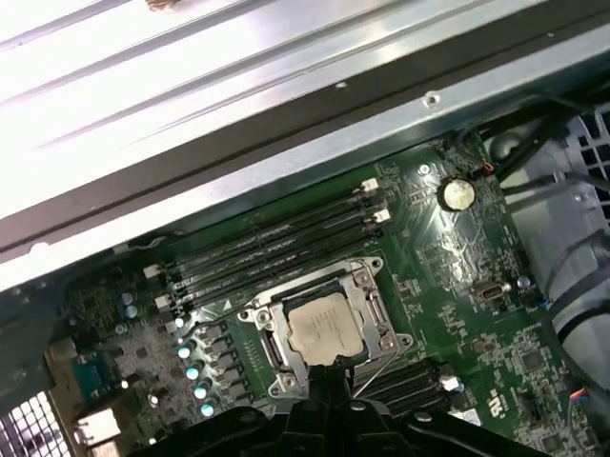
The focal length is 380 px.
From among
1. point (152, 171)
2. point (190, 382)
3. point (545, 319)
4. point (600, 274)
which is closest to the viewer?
point (152, 171)

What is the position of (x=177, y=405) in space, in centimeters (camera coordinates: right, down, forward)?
(-8.7, 11.8, 25.8)

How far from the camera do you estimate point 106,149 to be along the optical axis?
27.4 cm

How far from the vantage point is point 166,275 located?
24.6cm

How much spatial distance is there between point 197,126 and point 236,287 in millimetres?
121

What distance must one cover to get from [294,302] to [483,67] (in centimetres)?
18.4

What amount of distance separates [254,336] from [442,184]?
0.16m

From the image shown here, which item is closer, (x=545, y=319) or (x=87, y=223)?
(x=87, y=223)

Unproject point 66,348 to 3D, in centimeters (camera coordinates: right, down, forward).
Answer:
(-14.8, 7.2, 23.2)

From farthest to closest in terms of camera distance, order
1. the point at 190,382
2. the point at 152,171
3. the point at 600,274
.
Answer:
the point at 190,382 > the point at 600,274 > the point at 152,171

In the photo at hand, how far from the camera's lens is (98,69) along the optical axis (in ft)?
0.89

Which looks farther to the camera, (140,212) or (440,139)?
(440,139)

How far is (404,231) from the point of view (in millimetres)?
254

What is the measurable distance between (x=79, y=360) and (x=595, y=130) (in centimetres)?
37.1

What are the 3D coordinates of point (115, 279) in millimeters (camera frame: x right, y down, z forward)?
(-128, 31, 257)

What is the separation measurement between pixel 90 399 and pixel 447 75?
0.28 metres

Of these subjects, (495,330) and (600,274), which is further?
(495,330)

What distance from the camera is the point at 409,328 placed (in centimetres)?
25.6

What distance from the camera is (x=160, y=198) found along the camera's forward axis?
4.05 inches

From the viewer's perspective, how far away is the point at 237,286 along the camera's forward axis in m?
0.26

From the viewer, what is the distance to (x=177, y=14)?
272mm

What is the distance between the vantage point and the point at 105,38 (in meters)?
0.27
